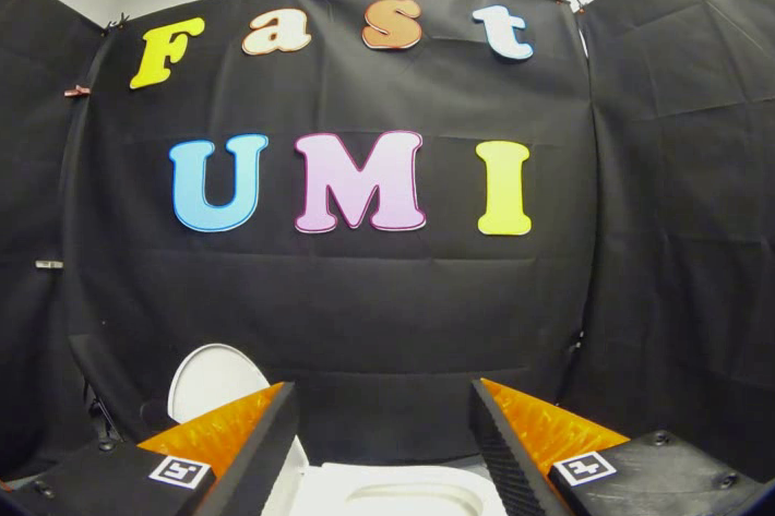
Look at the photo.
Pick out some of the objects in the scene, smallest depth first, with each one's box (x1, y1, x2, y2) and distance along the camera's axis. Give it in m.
- blue letter U: [169, 134, 267, 232], 0.955 m
- yellow letter F: [130, 17, 205, 89], 0.969 m
- purple letter M: [296, 131, 426, 233], 0.989 m
- yellow letter I: [476, 141, 532, 236], 0.995 m

